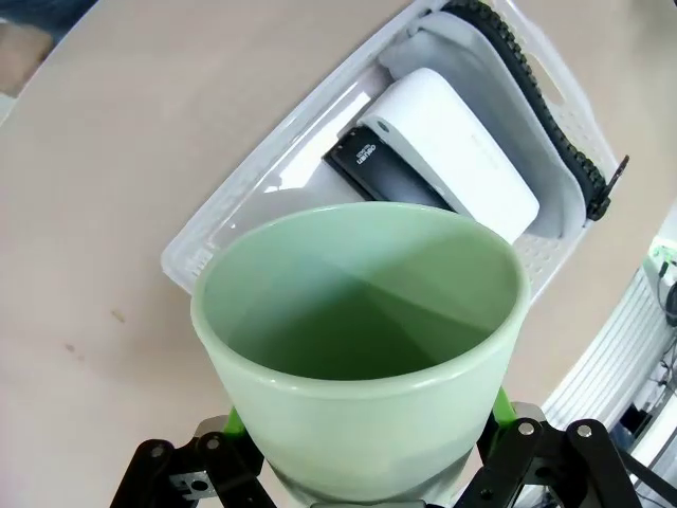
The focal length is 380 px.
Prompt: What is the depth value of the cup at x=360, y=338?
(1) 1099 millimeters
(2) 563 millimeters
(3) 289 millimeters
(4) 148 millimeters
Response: (4)

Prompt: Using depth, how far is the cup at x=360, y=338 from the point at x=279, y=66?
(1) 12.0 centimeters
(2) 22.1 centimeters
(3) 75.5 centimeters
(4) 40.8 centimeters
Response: (2)

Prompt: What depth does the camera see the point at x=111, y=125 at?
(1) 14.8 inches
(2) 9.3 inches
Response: (2)

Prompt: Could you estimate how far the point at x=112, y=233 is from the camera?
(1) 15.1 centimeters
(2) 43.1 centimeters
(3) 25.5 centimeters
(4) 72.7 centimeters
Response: (3)

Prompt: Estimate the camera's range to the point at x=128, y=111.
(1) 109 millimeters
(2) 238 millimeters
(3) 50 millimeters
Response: (2)

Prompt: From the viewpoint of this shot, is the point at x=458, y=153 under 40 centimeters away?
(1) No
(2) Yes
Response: (2)

